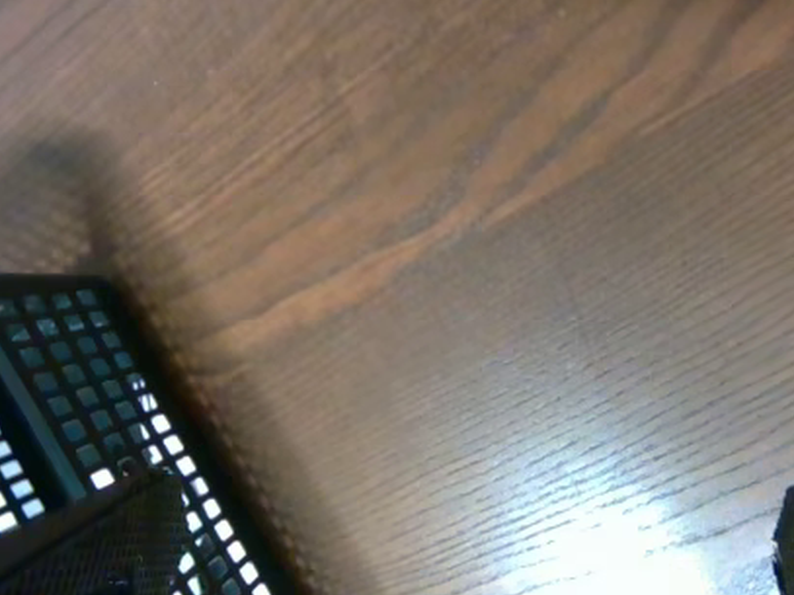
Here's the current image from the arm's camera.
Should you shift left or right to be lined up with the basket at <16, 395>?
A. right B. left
B
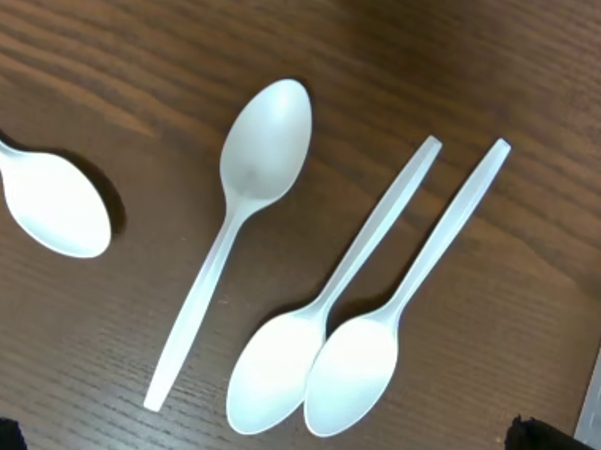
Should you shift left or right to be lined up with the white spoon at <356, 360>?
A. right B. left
A
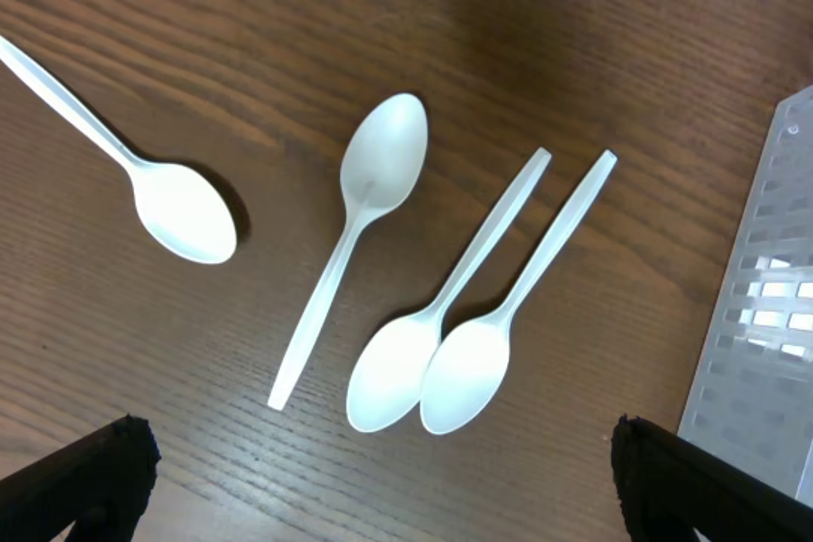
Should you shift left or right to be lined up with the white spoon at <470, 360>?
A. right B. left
A
